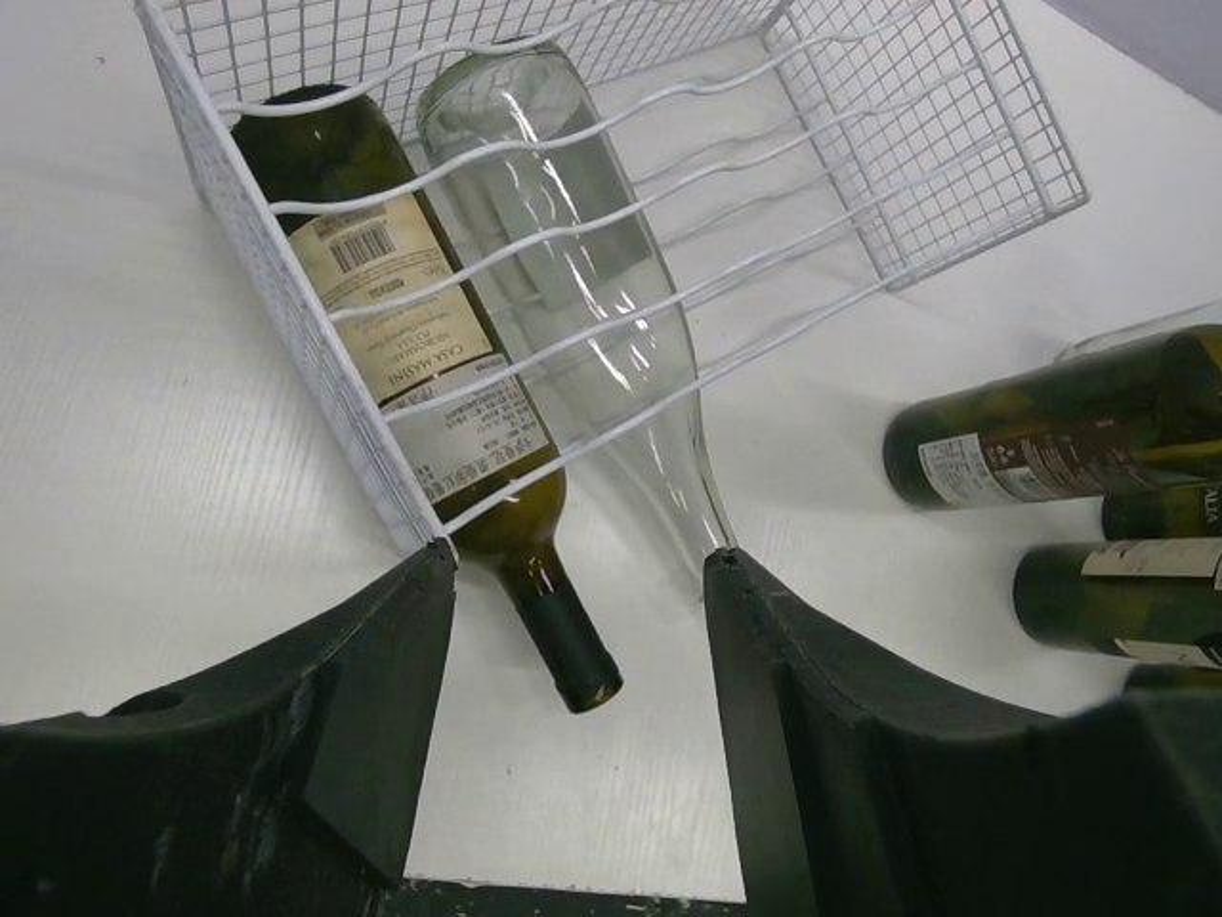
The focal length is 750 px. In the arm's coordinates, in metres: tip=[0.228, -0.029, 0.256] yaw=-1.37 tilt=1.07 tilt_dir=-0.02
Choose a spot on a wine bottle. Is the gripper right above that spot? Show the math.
Wine bottle: at (1138, 600)
Where the gripper would land: (416, 575)
Error right in the image: about 0.408 m
Error up in the image: about -0.016 m
Image right, in the arm's axes = (cos(yaw), sin(yaw)) = (cos(-1.37), sin(-1.37)) = (0.199, -0.980)
Image up, in the arm's axes = (-sin(yaw), cos(yaw)) = (0.980, 0.199)
Move = error right * image right + error up * image up = 0.408 * (0.199, -0.980) + (-0.016) * (0.980, 0.199) = (0.066, -0.403) m
New position = tip + move = (0.228, -0.029) + (0.066, -0.403) = (0.294, -0.432) m
Distance to move = sqrt(0.066^2 + (-0.403)^2) = 0.408 m
Lined up (within 0.02 m)? 0.408 >= 0.02, so no
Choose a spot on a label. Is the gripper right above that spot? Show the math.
Label: at (974, 469)
Where the gripper would land: (416, 575)
Error right in the image: about 0.298 m
Error up in the image: about 0.060 m
Image right, in the arm's axes = (cos(yaw), sin(yaw)) = (cos(-1.37), sin(-1.37)) = (0.199, -0.980)
Image up, in the arm's axes = (-sin(yaw), cos(yaw)) = (0.980, 0.199)
Move = error right * image right + error up * image up = 0.298 * (0.199, -0.980) + 0.060 * (0.980, 0.199) = (0.118, -0.280) m
New position = tip + move = (0.228, -0.029) + (0.118, -0.280) = (0.346, -0.309) m
Distance to move = sqrt(0.118^2 + (-0.280)^2) = 0.304 m
Lined up (within 0.02 m)? 0.304 >= 0.02, so no
